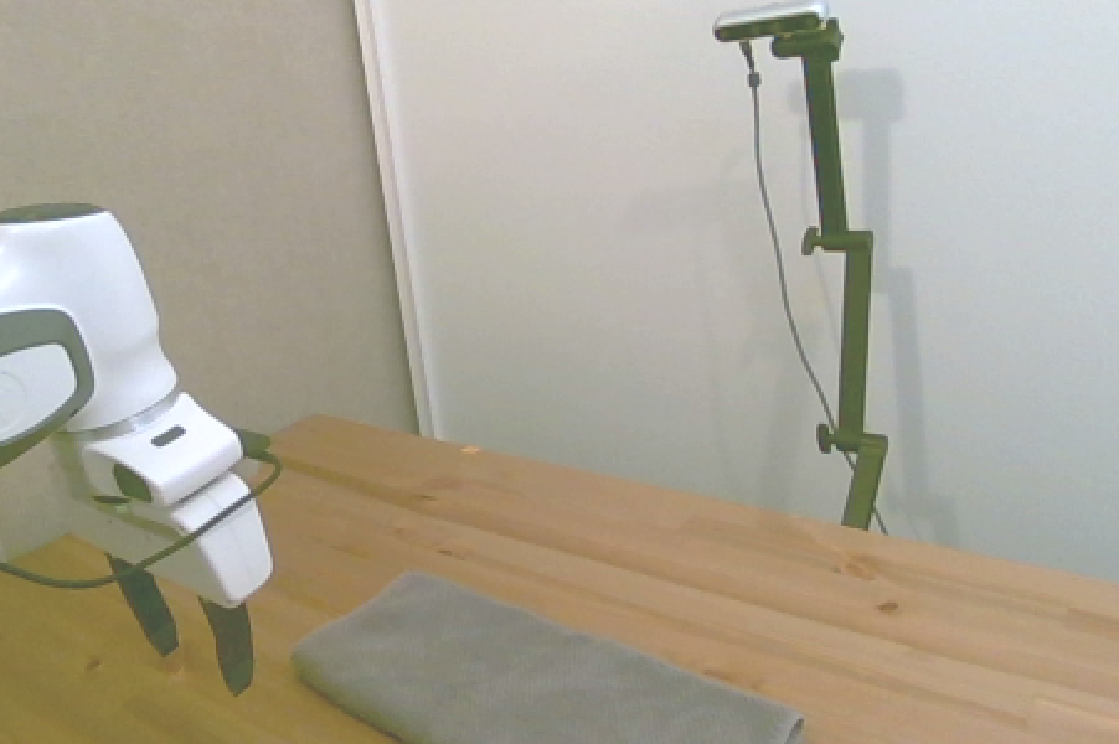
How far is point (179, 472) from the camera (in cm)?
58.2
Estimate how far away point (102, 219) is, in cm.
58.7
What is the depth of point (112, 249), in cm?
58.7
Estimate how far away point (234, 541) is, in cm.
59.9
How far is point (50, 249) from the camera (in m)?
0.561
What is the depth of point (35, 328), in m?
0.538
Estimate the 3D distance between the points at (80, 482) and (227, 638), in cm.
14.3
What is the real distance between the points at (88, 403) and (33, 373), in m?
0.043
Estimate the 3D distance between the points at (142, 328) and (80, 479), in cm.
10.4
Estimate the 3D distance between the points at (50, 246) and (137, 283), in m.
0.058
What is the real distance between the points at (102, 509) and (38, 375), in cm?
17.1
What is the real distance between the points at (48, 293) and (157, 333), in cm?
7.9
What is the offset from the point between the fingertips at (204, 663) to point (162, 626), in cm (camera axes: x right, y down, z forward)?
-3.6, -2.1, 1.7
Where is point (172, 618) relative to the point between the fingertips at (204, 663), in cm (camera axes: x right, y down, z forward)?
-3.0, -2.5, 2.3
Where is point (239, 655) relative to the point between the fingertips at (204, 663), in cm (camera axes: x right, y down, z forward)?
3.5, -2.1, -4.3
